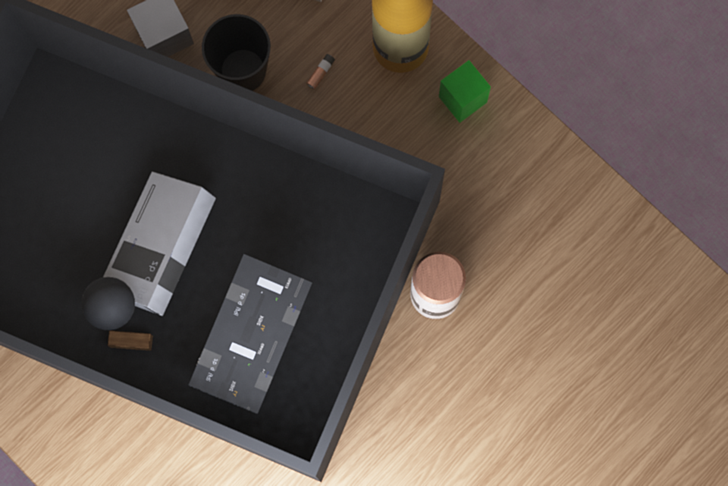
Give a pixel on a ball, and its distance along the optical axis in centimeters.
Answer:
(108, 303), 177.6 centimeters

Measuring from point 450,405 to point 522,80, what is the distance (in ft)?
3.541

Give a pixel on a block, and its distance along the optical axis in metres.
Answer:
(130, 340), 1.856 metres

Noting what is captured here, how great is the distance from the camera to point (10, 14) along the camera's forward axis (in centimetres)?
183.0

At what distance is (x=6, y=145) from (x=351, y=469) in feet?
2.079

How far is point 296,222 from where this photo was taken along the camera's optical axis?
75.12 inches

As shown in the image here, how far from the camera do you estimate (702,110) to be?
2765 millimetres

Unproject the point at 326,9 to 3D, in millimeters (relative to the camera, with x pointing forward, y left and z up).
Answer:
(1972, 51, 320)

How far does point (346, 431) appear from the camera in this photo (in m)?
1.854

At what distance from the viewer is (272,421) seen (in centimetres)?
185.4

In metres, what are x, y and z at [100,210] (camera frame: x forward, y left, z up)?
(1.915, 0.351, 0.043)

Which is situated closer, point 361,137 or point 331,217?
point 361,137

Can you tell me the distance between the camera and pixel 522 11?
2811 mm

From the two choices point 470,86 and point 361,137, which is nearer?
point 361,137

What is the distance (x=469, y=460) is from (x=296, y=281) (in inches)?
12.88

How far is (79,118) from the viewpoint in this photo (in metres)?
1.941

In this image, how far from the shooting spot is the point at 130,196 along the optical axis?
1.918 m

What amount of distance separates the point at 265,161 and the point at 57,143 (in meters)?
0.282
